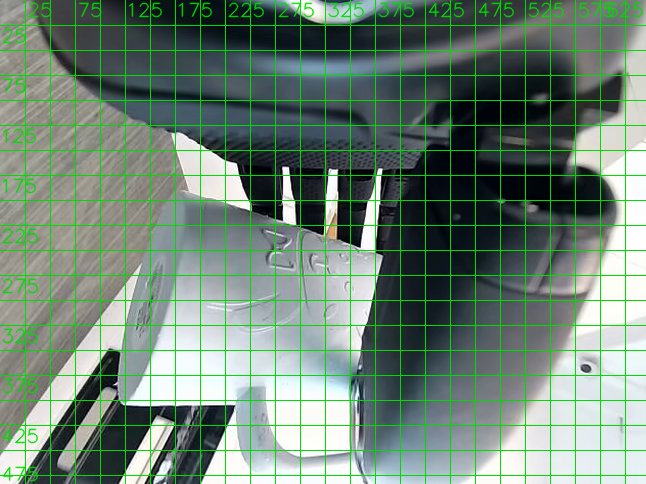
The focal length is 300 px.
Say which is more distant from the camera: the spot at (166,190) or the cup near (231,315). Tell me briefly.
Farther: the spot at (166,190)
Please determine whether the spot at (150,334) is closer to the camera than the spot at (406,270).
no
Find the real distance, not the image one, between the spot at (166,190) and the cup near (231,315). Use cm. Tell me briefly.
Around 166.6 cm.
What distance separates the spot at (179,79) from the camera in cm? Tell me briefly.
4.8 cm.
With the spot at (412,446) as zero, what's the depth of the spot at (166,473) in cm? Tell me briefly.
99.4 cm farther.
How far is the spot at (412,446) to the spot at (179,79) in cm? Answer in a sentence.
It comes to 7.9 cm.
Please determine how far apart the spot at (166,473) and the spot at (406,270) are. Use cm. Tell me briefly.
Estimated: 141.3 cm.
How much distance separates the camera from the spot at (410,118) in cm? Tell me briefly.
5.3 cm or so.
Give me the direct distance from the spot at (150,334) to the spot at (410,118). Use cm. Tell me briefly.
approx 8.2 cm
